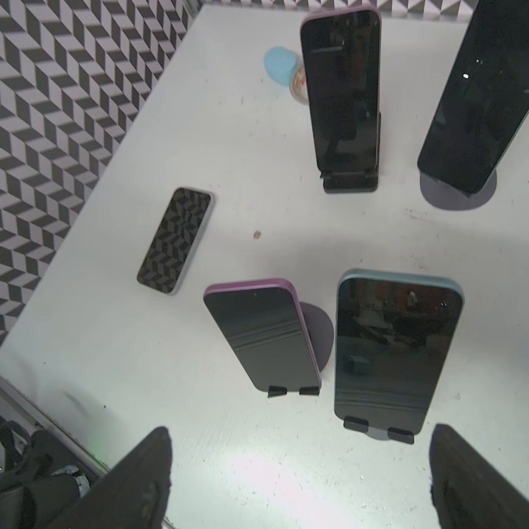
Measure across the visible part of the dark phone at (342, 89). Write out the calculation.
Physical size ≈ 6.6 cm
Endpoints: (307, 91), (378, 89)
Size in pixels = √((378 − 307)² + (91 − 89)²) = 71 px
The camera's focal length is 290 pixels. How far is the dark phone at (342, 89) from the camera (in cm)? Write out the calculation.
Depth = focal length × physical size ÷ size in pixels = 290 × 6.6 ÷ 71 = 27.0 cm
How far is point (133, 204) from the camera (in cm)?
48.3
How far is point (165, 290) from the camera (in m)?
0.41
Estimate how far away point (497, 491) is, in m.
0.06
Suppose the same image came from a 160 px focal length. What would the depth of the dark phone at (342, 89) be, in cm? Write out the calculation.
Depth = focal length × physical size ÷ size in pixels = 160 × 6.6 ÷ 71 = 14.9 cm
